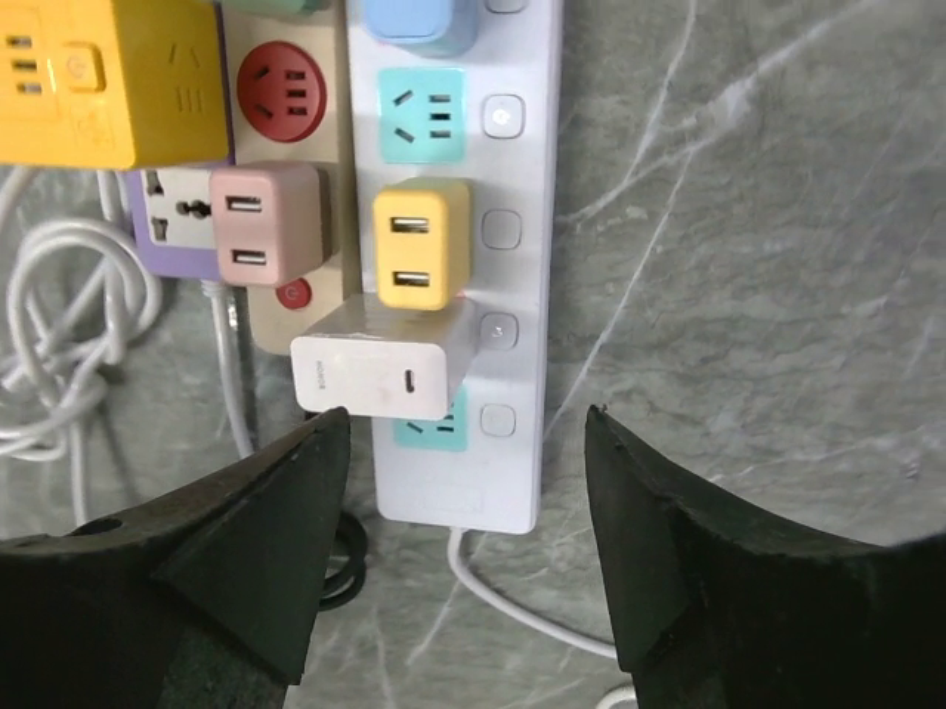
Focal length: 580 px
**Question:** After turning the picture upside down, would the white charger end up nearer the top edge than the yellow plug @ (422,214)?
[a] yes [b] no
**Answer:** a

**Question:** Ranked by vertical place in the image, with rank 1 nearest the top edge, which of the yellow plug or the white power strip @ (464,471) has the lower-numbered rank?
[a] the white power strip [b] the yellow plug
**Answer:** b

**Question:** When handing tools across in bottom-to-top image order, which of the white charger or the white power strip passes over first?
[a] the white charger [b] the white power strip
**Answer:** b

